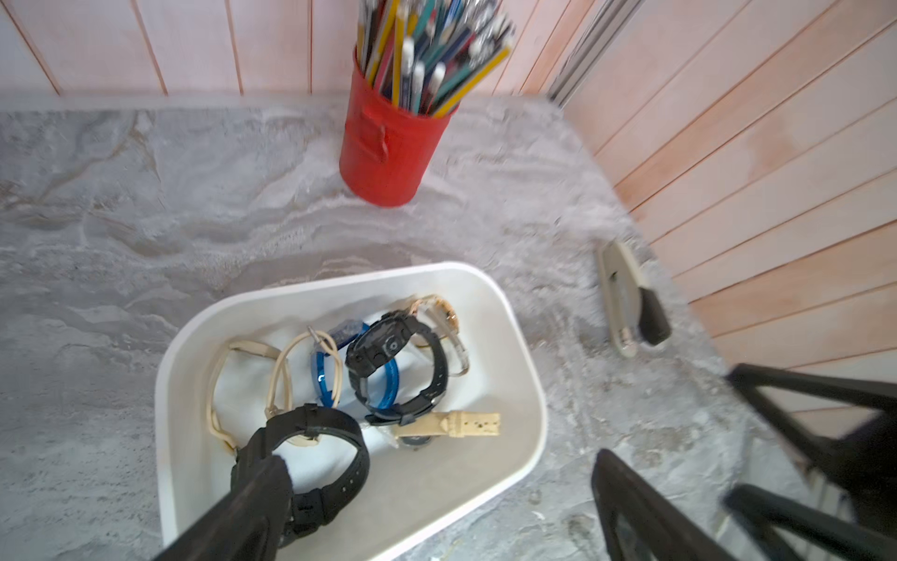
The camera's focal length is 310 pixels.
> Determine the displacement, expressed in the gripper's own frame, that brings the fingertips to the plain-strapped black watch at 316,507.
0.082 m to the left, 0.127 m down and 0.061 m forward
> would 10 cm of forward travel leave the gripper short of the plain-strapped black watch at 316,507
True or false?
False
